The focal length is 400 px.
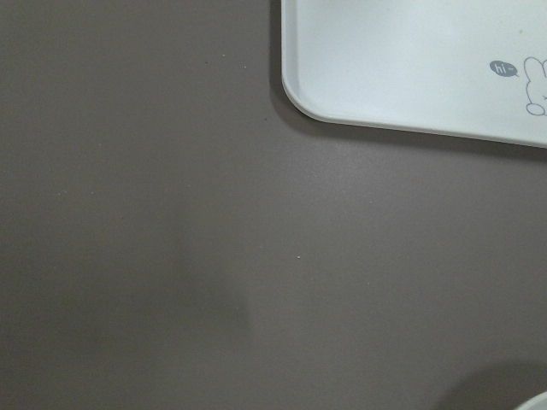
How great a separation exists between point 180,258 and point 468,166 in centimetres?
22.6

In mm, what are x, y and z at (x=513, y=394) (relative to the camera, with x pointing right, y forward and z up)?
(155, 256, -121)

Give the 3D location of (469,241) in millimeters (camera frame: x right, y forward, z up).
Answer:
(141, 286, -24)

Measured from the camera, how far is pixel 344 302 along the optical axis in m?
0.25

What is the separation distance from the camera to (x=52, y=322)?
8.41 inches

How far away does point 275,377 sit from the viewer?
0.23 metres

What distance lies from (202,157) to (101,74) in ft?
0.29

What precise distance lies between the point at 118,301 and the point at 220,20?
216mm

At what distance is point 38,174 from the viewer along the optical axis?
0.24 meters

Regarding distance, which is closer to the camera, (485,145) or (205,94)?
(205,94)

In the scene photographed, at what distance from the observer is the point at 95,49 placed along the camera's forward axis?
271 millimetres

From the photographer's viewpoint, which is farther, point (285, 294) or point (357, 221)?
point (357, 221)

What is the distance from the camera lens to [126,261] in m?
0.23

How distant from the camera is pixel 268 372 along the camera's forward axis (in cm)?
22.9

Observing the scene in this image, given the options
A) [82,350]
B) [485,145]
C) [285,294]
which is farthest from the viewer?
[485,145]

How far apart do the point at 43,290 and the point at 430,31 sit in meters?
0.35

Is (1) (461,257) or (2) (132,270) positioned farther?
(1) (461,257)

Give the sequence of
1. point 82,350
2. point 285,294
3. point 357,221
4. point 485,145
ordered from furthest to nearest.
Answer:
point 485,145 → point 357,221 → point 285,294 → point 82,350

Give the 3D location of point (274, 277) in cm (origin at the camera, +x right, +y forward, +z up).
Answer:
(0.1, 24.7, -4.3)

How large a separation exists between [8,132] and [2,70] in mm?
45

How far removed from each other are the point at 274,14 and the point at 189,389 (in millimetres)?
274

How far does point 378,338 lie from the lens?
24.9cm

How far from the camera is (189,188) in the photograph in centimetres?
25.4
